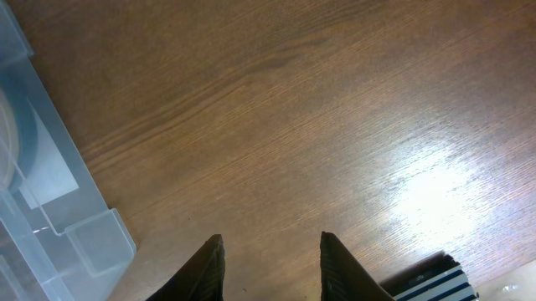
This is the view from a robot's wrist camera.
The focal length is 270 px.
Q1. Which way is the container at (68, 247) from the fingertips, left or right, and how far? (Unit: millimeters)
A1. From here, 259 millimeters to the left.

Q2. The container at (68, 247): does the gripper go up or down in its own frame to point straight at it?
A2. It's down in the gripper's frame.

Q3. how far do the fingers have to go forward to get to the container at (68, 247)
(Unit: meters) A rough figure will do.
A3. Approx. 0.19 meters.

